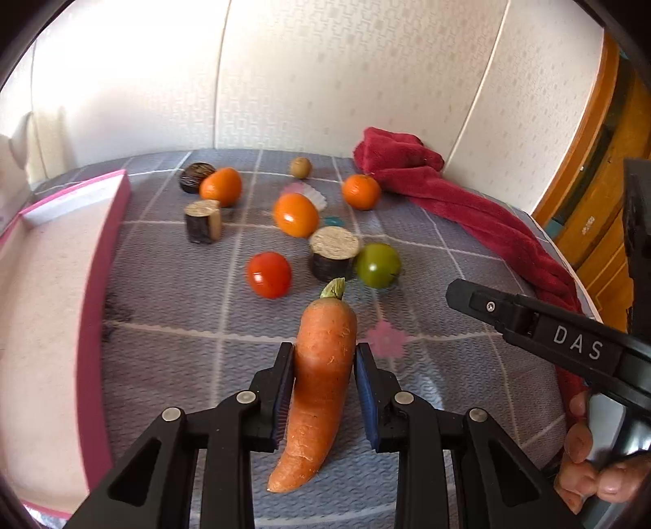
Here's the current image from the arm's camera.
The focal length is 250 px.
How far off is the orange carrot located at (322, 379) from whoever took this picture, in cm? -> Maybe 9.8 centimetres.
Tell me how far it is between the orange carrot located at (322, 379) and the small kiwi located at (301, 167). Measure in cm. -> Estimated: 23.5 centimetres.
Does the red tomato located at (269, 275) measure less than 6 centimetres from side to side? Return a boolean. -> True
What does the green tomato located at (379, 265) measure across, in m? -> About 0.031 metres.
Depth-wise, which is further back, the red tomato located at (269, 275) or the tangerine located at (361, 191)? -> I think the tangerine.
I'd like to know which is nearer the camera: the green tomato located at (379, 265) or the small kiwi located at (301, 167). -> The green tomato, I think.
